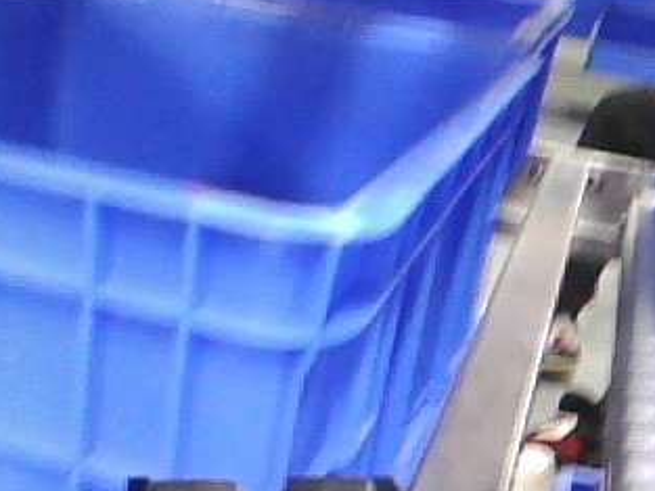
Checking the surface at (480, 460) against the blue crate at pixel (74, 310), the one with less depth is the blue crate at pixel (74, 310).
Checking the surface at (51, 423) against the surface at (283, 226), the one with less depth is the surface at (283, 226).
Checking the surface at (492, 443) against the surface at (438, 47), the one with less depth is the surface at (492, 443).
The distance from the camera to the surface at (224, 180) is 70.0 centimeters.
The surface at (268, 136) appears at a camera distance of 68.4 centimeters.
